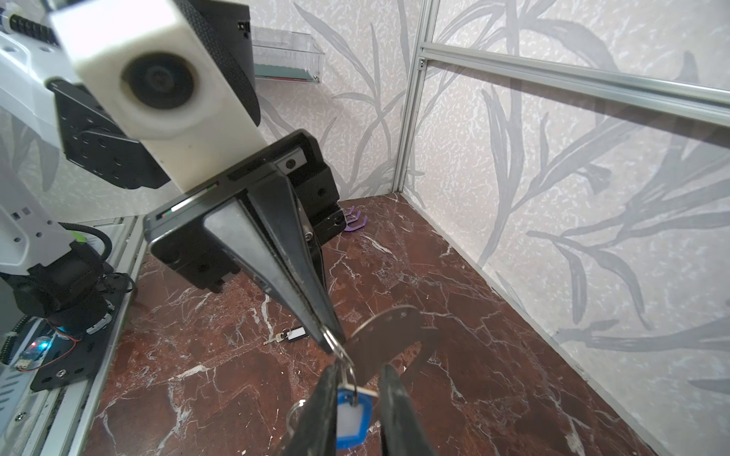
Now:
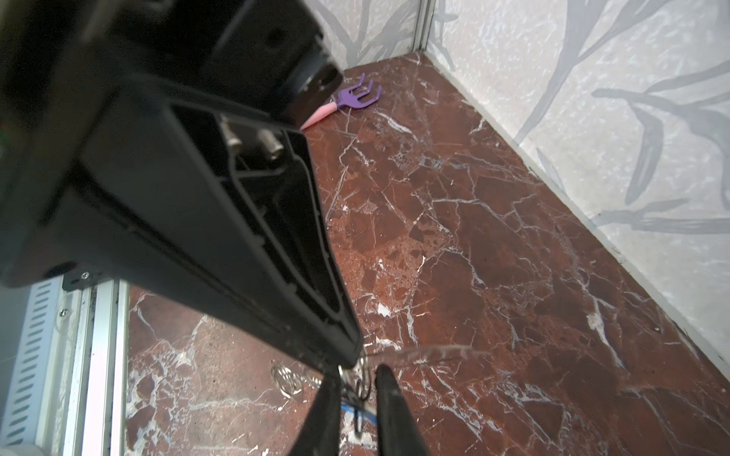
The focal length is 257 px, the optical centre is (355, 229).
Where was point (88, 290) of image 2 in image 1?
[56, 390]
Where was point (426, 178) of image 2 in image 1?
[404, 292]
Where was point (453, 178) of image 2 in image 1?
[428, 294]
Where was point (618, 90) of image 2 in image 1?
[542, 232]
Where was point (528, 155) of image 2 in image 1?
[490, 277]
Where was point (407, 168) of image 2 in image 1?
[388, 283]
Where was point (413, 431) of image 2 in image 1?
on the gripper
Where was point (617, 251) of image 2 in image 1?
[580, 368]
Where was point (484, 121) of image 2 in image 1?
[451, 247]
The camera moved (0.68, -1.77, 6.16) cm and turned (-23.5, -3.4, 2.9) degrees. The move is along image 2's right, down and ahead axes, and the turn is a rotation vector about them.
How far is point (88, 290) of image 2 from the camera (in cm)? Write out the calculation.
Match in image 1: (56, 390)
Lens distortion: small, but non-square pixels can throw off triangulation
Depth ≈ 37.8 cm
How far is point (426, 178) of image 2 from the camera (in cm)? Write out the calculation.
Match in image 1: (404, 292)
Lens distortion: small
With the camera's turn undone = (404, 292) rotated by (23.5, 3.4, -2.9) degrees = (420, 182)
Shift in x = 420 - 426 = -6 px, too small to triangulate
Depth ≈ 47.9 cm
